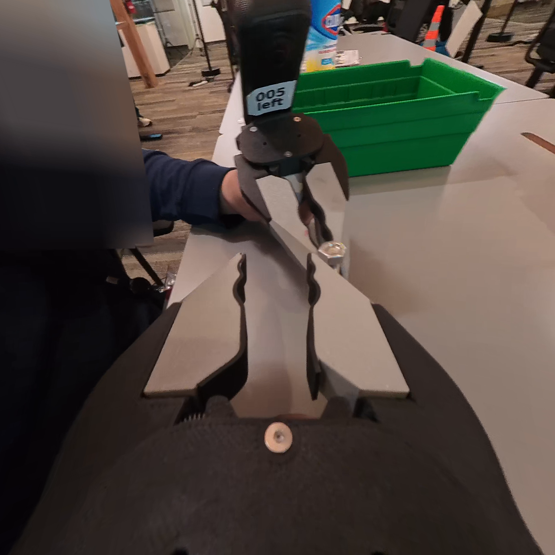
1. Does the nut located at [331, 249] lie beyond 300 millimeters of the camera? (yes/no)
no
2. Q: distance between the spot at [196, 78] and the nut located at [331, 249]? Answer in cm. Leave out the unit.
566.6
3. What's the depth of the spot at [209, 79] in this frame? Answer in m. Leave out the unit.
4.128
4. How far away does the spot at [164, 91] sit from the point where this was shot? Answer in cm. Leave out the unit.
389.5
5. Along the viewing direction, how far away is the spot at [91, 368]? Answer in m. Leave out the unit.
0.249
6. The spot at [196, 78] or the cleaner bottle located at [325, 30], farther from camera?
spot at [196, 78]
